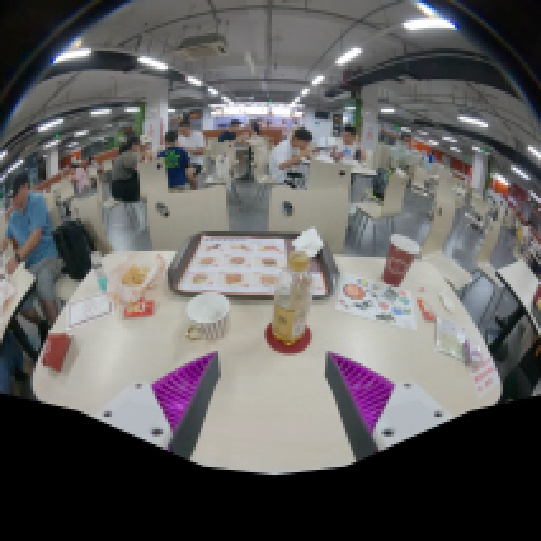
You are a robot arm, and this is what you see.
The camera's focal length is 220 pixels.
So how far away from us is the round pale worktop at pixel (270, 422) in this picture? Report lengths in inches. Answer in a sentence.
The camera sees the round pale worktop at pixel (270, 422) at a depth of 11.0 inches.
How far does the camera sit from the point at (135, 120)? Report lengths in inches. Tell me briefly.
The depth at the point at (135, 120) is 184.2 inches.
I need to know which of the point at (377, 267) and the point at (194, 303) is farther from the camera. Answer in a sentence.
Measured from the camera, the farther of the point at (377, 267) and the point at (194, 303) is the point at (377, 267).
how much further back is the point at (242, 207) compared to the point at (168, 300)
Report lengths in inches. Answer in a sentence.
Subtracting the depth of the point at (168, 300) from that of the point at (242, 207) gives 110.1 inches.
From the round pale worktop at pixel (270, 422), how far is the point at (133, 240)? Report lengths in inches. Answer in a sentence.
The Euclidean distance from the round pale worktop at pixel (270, 422) to the point at (133, 240) measures 115.7 inches.
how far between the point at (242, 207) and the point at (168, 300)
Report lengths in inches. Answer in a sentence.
The straight-line distance between the point at (242, 207) and the point at (168, 300) is 117.7 inches.
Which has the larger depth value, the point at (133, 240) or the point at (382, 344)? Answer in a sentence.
Of the pair the point at (133, 240) and the point at (382, 344), the one farther out is the point at (133, 240).
